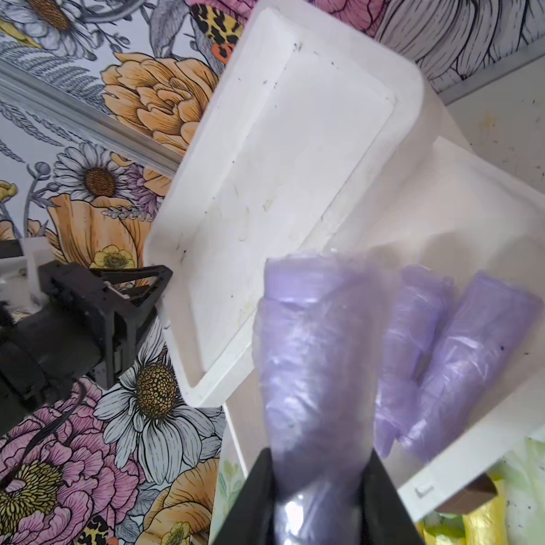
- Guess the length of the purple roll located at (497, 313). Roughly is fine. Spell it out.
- one hundred one millimetres
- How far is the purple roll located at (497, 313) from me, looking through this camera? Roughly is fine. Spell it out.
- one hundred sixty-two millimetres
